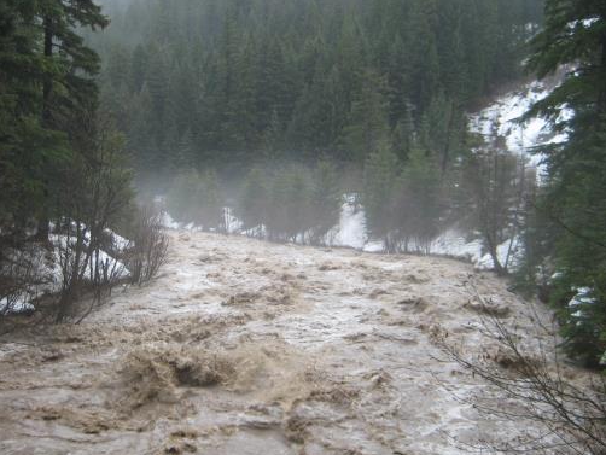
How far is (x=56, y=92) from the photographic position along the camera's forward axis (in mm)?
15006

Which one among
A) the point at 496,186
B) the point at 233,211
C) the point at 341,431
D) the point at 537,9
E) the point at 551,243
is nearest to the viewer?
the point at 341,431

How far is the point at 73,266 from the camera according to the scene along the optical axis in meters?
11.9

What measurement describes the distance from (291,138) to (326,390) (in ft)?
150

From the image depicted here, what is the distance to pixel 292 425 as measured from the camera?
7.43 meters

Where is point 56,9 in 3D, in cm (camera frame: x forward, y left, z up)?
(1342, 647, 573)

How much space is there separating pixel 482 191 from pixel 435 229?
11.9m

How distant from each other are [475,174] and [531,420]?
2010 cm

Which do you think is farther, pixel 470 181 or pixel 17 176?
pixel 470 181

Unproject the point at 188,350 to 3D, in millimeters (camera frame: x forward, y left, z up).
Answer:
(10235, 2279, -2460)

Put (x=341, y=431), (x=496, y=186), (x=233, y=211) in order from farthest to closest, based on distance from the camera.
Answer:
(x=233, y=211) → (x=496, y=186) → (x=341, y=431)

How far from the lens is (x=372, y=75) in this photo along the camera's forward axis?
4599 cm

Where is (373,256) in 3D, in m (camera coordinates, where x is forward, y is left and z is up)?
(30.81, -4.19, -1.72)

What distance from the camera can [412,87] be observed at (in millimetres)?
58525

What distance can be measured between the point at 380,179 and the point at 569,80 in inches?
936

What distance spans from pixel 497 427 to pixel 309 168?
144 feet

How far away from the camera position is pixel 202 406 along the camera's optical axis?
315 inches

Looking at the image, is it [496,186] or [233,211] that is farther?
[233,211]

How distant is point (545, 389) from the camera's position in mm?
4159

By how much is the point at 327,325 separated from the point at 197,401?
5.29m

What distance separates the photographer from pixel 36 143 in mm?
12103

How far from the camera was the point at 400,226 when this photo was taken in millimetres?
37170

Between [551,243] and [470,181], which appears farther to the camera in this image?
[470,181]
